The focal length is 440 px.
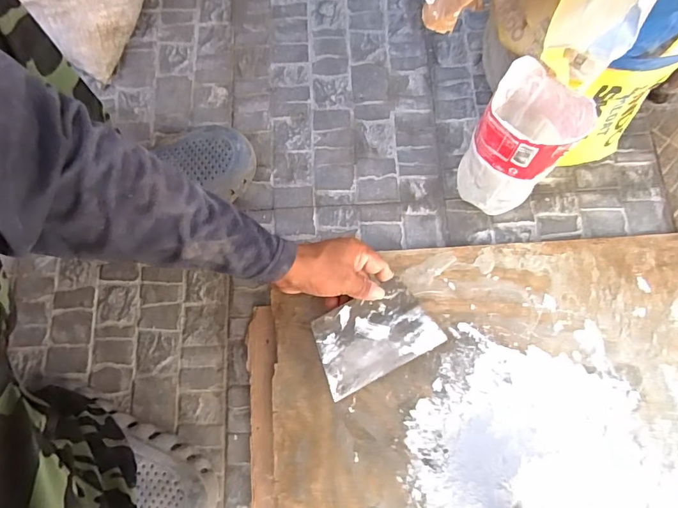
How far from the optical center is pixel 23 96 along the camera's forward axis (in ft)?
1.037

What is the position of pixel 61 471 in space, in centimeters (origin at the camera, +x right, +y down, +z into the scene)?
(-19.9, 15.7, 31.9)

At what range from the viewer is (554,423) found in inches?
20.81

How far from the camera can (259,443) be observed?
540 millimetres

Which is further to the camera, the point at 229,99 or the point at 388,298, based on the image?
the point at 229,99

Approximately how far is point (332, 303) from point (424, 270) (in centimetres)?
13.8

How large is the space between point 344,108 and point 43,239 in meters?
0.440

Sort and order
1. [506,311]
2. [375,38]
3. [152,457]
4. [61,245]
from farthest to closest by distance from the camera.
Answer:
[375,38] → [506,311] → [152,457] → [61,245]

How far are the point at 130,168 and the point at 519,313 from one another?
47.3 cm

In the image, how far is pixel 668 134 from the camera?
64.6 centimetres

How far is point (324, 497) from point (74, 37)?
72.4cm

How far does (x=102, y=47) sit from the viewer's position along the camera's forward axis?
26.68 inches

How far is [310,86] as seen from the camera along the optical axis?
2.254 feet

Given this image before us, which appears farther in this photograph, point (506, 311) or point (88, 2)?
point (88, 2)

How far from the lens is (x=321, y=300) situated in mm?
576

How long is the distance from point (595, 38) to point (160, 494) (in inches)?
23.98

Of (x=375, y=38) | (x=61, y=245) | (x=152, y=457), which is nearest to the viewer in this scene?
(x=61, y=245)

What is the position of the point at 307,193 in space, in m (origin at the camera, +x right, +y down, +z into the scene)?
(-0.045, -0.086, 0.634)

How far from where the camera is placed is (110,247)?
40.0 centimetres

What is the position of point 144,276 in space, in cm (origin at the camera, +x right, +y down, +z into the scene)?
(-27.1, 3.1, 61.6)

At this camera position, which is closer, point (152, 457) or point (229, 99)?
point (152, 457)

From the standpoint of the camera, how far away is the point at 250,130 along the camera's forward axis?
66.7 cm

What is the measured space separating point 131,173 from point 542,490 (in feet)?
1.764
